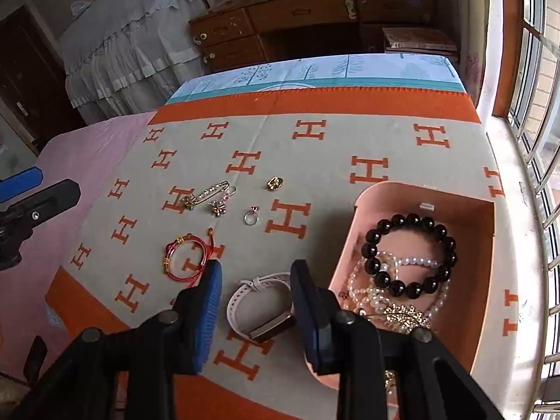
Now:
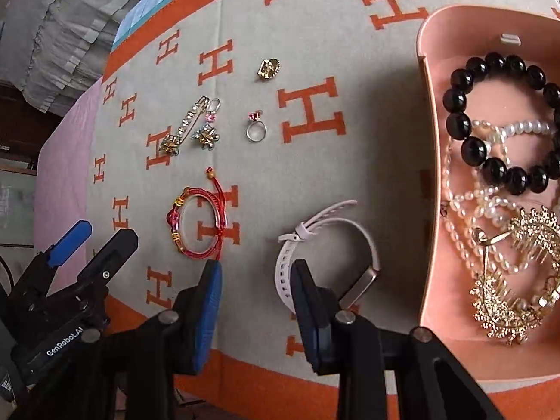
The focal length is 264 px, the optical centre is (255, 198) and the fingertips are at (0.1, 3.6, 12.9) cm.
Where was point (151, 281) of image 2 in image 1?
[128, 285]
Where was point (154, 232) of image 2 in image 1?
[148, 253]
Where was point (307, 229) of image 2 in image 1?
[260, 281]
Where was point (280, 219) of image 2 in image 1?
[243, 273]
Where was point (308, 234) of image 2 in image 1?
[259, 284]
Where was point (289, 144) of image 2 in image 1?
[268, 233]
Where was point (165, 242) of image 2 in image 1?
[154, 262]
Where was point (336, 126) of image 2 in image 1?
[299, 233]
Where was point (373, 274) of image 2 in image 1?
[288, 315]
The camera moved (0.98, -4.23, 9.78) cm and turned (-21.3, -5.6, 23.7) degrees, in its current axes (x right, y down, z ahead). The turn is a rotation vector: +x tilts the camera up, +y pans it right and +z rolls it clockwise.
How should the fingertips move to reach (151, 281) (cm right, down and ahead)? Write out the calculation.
Same point in image 1: (128, 285)
Lens distortion: too large to triangulate
Depth by eye ≈ 26.1 cm
Right of the camera ≈ -11.2 cm
Down from the camera ≈ 9.0 cm
From the fingertips = (right, down, depth) - fingertips = (-11.2, 9.0, 26.1) - (0.1, 3.6, 12.9) = (-11.3, 5.4, 13.2) cm
Between the fingers? no
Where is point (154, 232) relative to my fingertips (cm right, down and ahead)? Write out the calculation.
Same point in image 1: (148, 253)
Lens distortion: too large to triangulate
Depth by eye ≈ 26.2 cm
Right of the camera ≈ -10.6 cm
Down from the camera ≈ 3.6 cm
From the fingertips = (right, down, depth) - fingertips = (-10.6, 3.6, 26.2) - (0.1, 3.6, 12.9) = (-10.7, 0.0, 13.3) cm
Between the fingers? no
